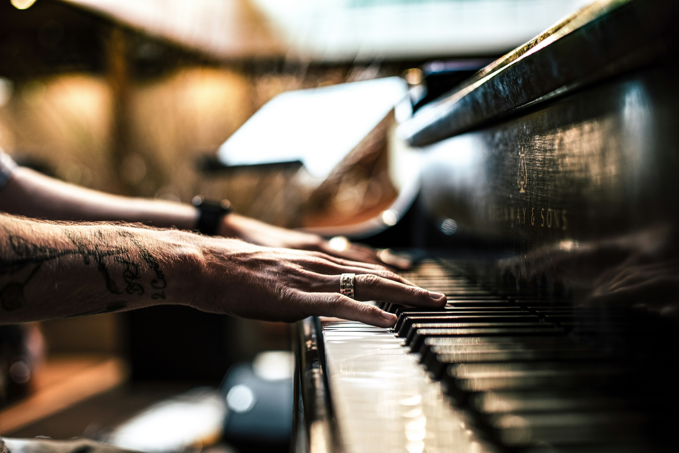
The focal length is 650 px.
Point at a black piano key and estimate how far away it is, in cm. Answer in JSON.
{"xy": [507, 356], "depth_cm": 33.1}
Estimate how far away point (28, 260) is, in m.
0.380
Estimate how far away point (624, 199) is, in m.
0.320
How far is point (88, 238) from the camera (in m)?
0.411
